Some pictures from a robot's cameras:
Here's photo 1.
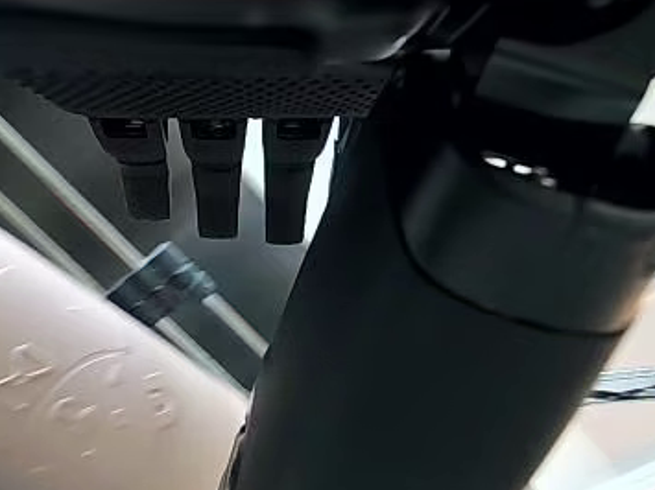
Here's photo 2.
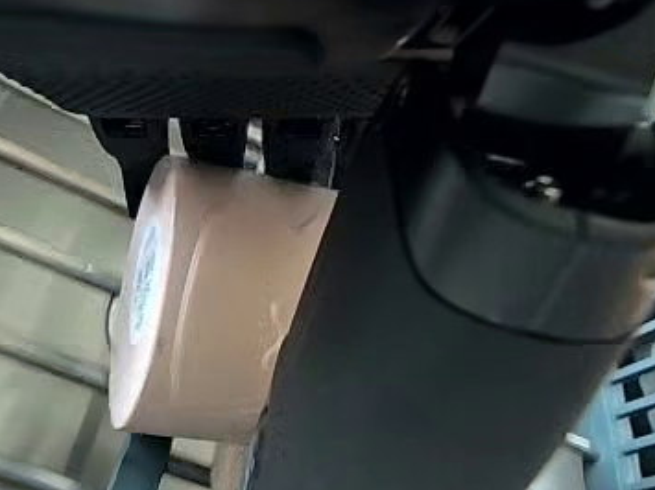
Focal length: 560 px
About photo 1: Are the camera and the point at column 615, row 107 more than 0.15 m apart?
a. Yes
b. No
b
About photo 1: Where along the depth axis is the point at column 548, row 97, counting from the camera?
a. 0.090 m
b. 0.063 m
b
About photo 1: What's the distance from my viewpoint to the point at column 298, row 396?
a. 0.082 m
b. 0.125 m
a
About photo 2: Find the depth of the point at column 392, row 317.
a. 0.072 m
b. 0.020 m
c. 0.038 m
a
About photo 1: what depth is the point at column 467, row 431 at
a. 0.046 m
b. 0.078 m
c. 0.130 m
b
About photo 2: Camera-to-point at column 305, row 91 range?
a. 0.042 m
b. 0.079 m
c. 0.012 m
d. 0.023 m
b
